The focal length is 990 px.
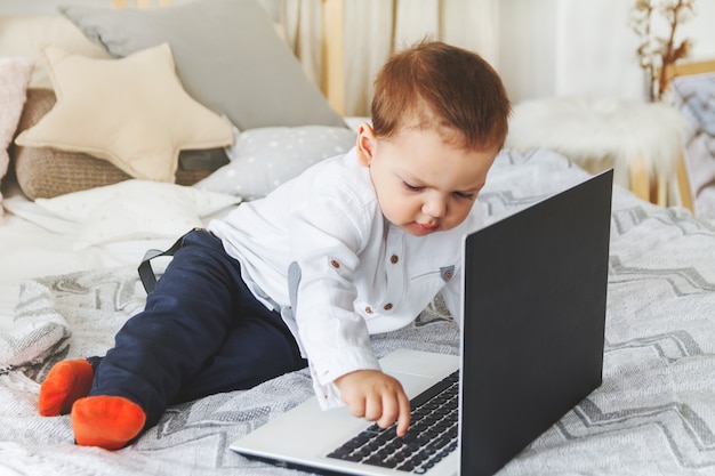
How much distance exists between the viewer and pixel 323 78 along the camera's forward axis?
9.69ft

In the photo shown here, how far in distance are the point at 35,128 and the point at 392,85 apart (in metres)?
1.13

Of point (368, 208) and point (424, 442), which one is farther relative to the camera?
point (368, 208)

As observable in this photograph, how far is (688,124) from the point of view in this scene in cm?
267

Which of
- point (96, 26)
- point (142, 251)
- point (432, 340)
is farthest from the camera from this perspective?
point (96, 26)

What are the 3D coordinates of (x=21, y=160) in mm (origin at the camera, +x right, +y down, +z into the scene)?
(-686, -158, 2018)

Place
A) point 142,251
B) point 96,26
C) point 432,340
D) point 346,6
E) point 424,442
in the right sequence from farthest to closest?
point 346,6 → point 96,26 → point 142,251 → point 432,340 → point 424,442

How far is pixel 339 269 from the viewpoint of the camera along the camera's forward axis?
1082 mm

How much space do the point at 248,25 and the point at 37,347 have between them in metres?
1.38

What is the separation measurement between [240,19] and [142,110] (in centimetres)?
48

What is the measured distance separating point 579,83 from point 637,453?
2.46 metres

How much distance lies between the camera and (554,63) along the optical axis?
332cm

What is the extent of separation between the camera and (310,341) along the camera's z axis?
0.99m

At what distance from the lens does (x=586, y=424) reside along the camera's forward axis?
1048mm

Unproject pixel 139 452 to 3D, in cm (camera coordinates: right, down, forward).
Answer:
(-22, 22, 102)

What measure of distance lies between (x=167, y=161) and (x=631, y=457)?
1361 mm

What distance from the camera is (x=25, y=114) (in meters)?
2.08

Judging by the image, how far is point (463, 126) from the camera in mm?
1036

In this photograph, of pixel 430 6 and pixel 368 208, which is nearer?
pixel 368 208

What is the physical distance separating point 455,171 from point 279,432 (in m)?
0.33

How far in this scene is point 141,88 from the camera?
2.13 meters

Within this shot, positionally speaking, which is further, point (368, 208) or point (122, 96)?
point (122, 96)

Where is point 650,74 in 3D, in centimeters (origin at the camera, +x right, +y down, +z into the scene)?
(94, -52, 318)
